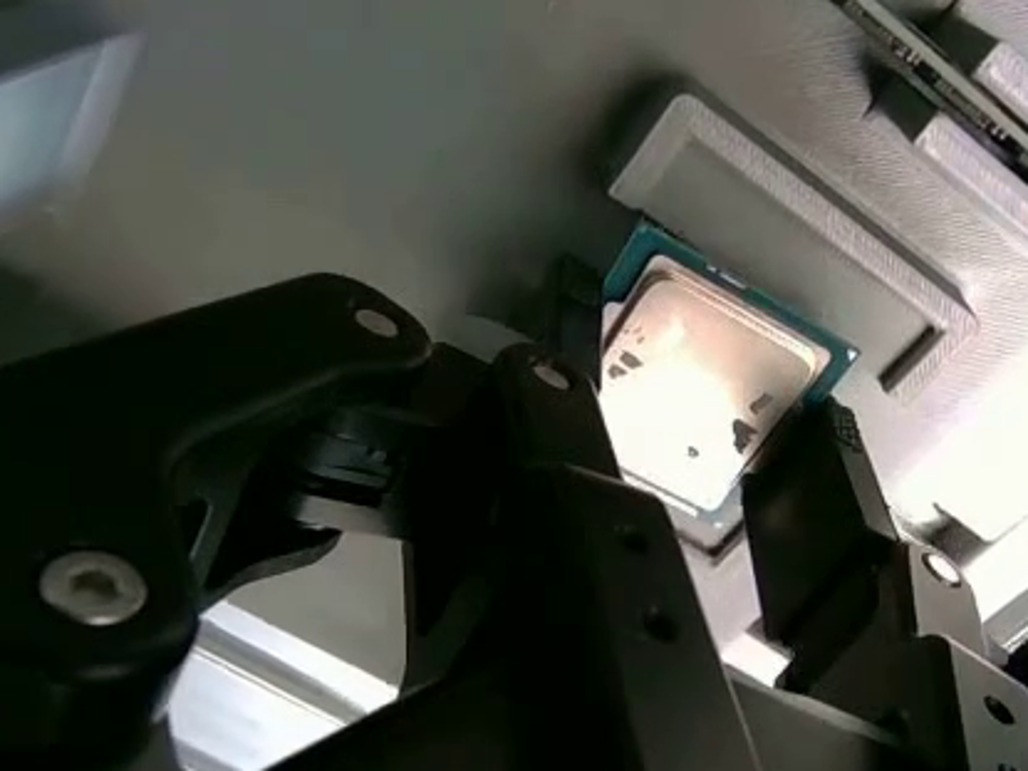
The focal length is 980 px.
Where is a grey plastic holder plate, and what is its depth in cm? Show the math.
Position in the image: (714, 184)
Endpoints: (644, 138), (950, 353)
Apparent span = √((950 - 644)² + (353 - 138)²) = 374 px
Physical span ≈ 5.6 cm
Distance from the camera = focal length · physical span / apparent span = 980 · 5.6 / 374 = 14.7 cm
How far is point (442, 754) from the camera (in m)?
0.07
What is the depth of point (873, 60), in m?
0.14
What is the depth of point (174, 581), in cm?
6.9
